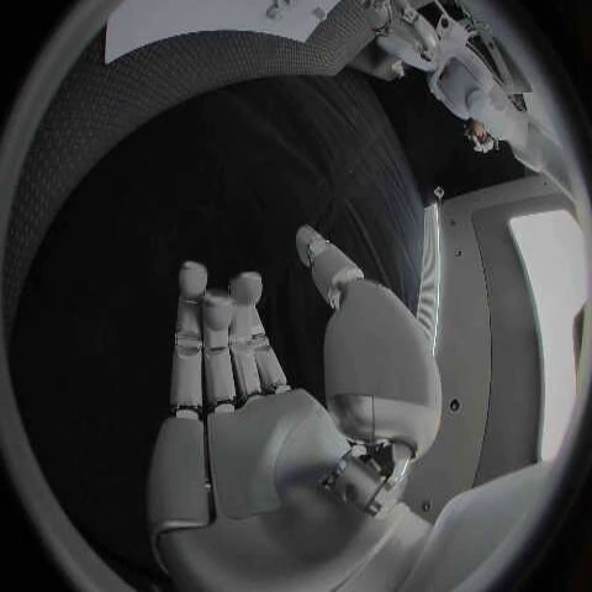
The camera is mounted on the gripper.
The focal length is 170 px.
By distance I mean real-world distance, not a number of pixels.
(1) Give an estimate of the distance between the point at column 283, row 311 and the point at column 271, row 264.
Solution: 5.8 in
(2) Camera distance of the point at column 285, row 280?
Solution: 25.1 in
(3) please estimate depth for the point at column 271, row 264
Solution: 24.0 in
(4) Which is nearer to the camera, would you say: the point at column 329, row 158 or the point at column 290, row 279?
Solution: The point at column 290, row 279
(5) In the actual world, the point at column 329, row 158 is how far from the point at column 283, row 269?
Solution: 28.3 in
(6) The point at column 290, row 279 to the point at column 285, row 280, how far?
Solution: 0.9 in
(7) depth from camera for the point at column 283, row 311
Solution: 24.5 in
